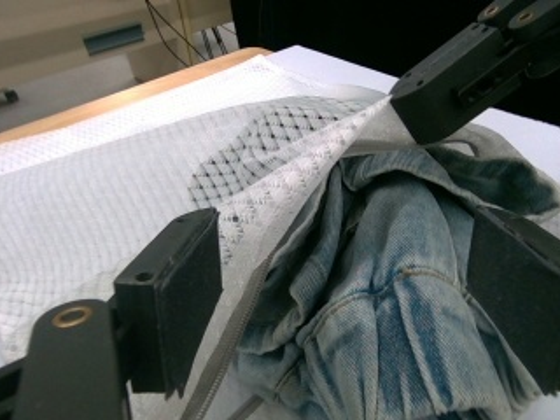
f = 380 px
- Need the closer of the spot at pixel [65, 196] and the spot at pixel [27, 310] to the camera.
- Should be the spot at pixel [27, 310].
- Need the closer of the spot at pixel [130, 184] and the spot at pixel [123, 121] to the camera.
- Should be the spot at pixel [130, 184].
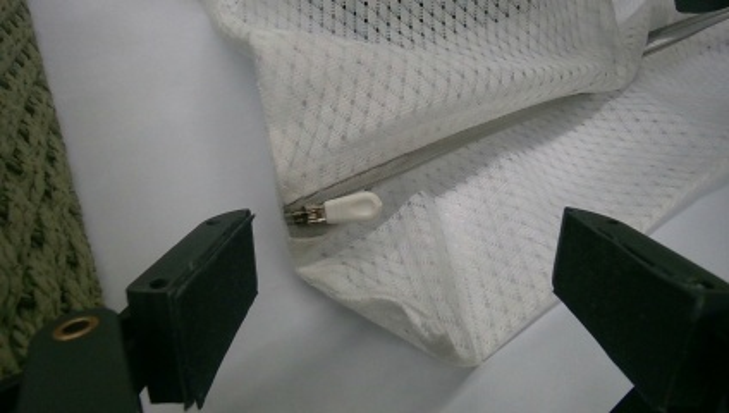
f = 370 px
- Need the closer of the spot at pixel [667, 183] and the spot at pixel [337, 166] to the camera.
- Should be the spot at pixel [337, 166].
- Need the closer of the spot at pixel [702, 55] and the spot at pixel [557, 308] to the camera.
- Should be the spot at pixel [557, 308].
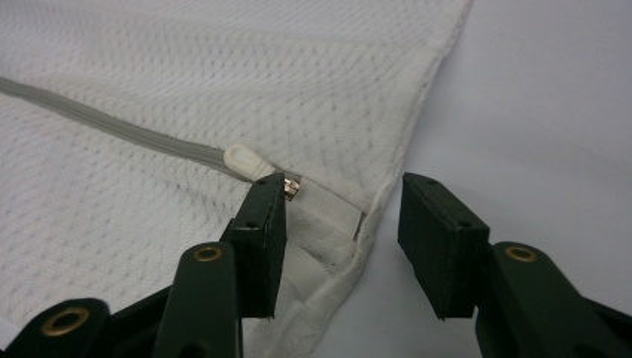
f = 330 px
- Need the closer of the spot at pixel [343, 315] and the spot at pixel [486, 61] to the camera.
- Should be the spot at pixel [343, 315].
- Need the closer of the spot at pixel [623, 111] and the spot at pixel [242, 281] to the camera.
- Should be the spot at pixel [242, 281].
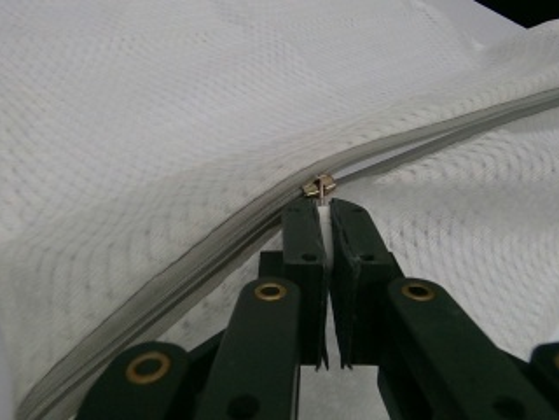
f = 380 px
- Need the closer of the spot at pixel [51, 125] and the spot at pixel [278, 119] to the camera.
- Should be the spot at pixel [51, 125].
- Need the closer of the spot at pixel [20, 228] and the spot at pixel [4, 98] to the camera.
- Should be the spot at pixel [20, 228].
